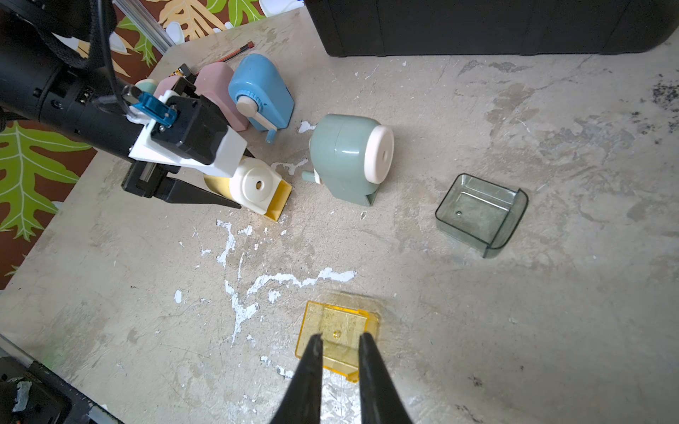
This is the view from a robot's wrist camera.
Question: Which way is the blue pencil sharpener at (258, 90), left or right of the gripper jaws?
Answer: The blue pencil sharpener at (258, 90)? left.

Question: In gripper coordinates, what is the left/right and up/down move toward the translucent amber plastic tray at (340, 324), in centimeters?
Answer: Shift 0.1 cm to the right and 10.1 cm down.

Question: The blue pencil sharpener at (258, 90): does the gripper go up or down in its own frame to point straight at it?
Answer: To aim directly at the blue pencil sharpener at (258, 90), the end effector must shift, in its own frame, up.

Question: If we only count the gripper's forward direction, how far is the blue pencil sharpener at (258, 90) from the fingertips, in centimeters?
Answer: 27.9 cm or so.

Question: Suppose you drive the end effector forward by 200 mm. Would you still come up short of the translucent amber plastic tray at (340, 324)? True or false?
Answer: false

